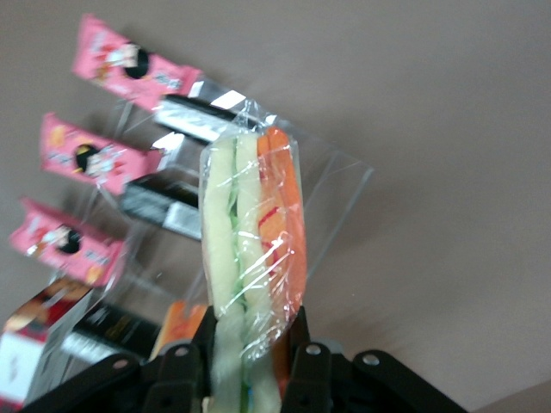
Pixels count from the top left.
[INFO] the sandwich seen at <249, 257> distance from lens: 0.15 metres.
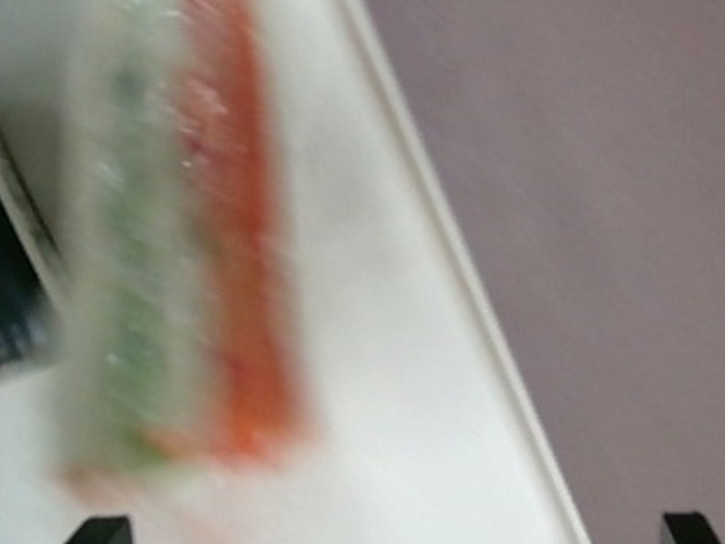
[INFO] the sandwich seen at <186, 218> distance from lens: 0.23 metres.
